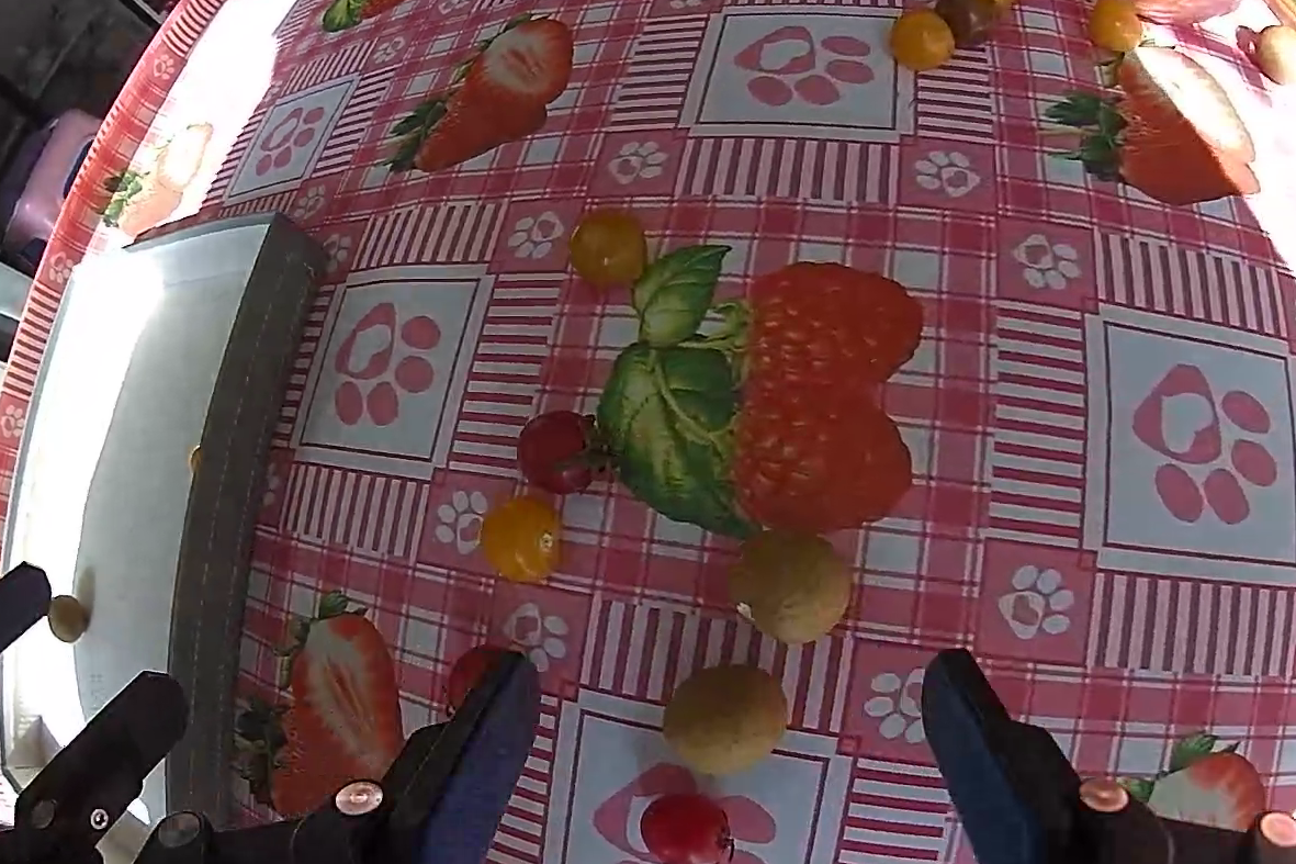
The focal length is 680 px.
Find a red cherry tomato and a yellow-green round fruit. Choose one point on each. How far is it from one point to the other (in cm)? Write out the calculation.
Red cherry tomato: pixel (680, 827), depth ≈ 14.3 cm
Yellow-green round fruit: pixel (790, 580), depth ≈ 14.2 cm
Difference across the image ≈ 6.4 cm
Depth difference = 14.3 − 14.2 = 0.1 cm
Straight-line distance = √(difference across the image² + depth difference²) = √(6.4² + 0.1²) = 6.4 cm
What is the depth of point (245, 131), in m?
0.27
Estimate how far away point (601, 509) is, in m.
0.18
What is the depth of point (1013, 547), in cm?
15.5
